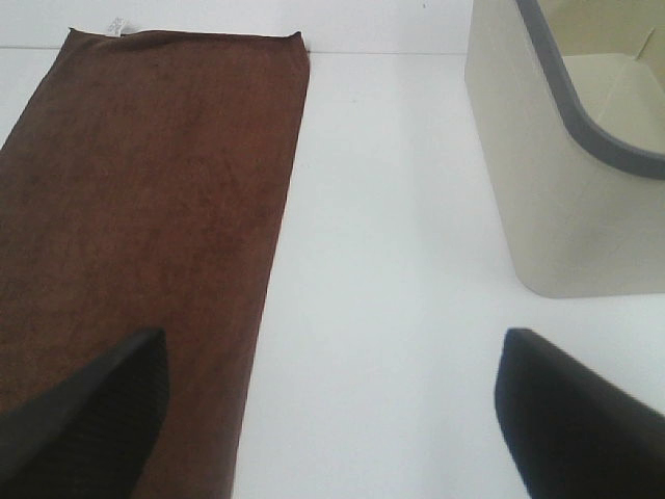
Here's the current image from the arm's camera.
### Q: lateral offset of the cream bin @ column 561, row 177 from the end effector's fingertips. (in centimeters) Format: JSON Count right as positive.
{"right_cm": 15.7}

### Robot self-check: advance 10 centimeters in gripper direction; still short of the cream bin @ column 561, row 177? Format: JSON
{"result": true}

